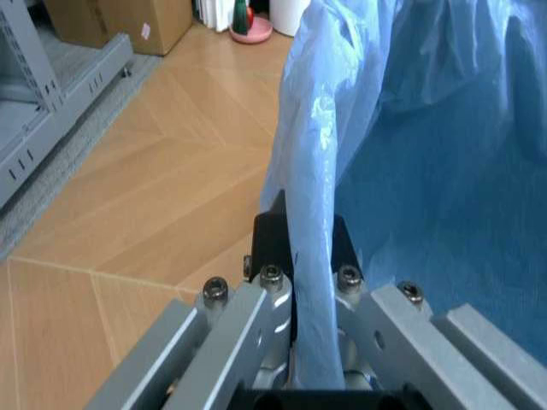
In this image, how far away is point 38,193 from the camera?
0.668m

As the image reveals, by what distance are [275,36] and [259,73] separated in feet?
1.003

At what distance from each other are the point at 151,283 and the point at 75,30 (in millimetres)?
1048

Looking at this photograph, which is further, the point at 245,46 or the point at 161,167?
the point at 245,46

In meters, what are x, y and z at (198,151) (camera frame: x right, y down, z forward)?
(-0.210, -0.118, 0.793)

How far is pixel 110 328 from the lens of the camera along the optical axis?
49.7 cm

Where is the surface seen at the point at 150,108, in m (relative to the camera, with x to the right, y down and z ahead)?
(-0.402, -0.243, 0.913)

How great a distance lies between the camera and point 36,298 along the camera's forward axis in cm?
52.1

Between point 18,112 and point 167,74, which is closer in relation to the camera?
point 18,112

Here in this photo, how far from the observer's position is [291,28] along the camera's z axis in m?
1.270

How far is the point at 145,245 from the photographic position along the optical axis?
0.602 meters

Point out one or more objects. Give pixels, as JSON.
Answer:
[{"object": "trash bin", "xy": [444, 171]}]

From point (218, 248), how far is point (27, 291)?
369 mm

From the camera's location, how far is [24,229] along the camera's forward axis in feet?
1.999

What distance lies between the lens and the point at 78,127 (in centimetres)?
82.6

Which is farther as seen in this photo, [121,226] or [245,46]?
[245,46]

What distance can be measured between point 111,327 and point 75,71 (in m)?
0.891

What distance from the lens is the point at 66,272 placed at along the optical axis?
0.557 m
